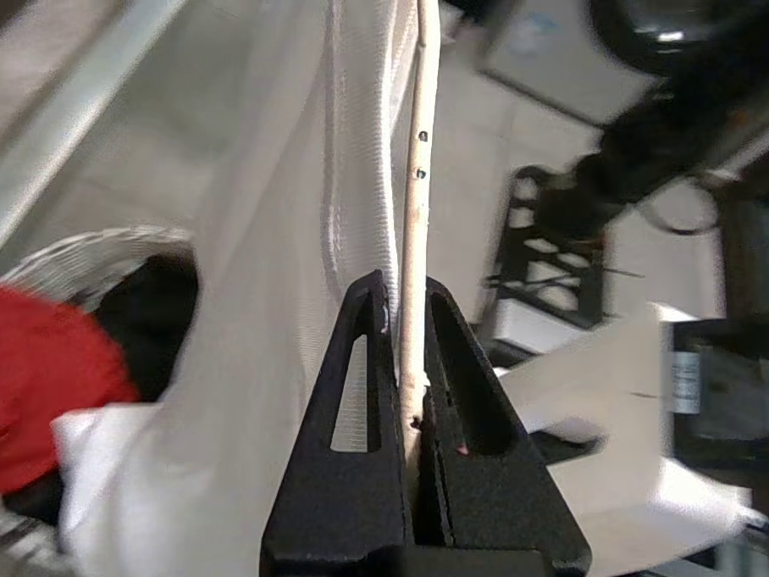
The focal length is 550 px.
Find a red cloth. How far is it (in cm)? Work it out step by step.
Position in the image: (44, 358)
Edge pixels: (37, 477), (40, 299)
Apparent size = √((40 - 37)² + (477 - 299)²) = 178 px
Physical size ≈ 18.3 cm
Distance from the camera = focal length · physical size / apparent size = 550 · 18.3 / 178 = 56.5 cm
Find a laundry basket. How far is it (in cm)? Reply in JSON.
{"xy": [78, 268], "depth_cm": 69.1}
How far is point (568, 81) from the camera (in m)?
1.548
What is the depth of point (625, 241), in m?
1.496
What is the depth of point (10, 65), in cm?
81.3
